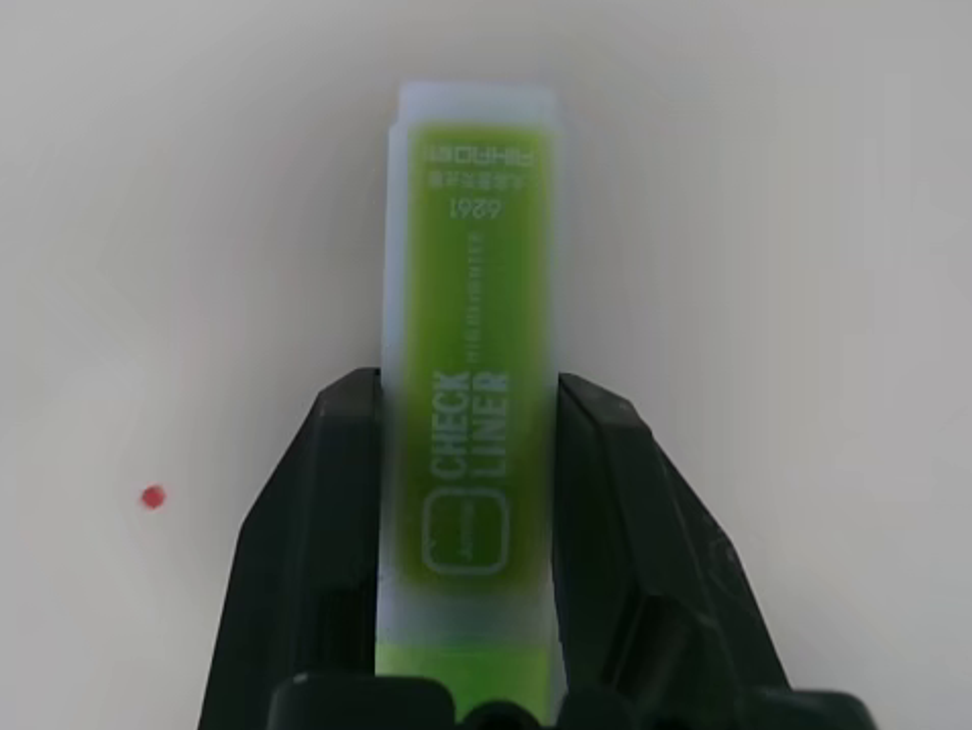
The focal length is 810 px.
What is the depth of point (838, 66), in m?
0.123
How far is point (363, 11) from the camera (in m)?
0.137
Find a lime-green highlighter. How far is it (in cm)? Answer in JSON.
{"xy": [469, 376], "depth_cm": 11.1}
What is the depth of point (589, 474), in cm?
10.0
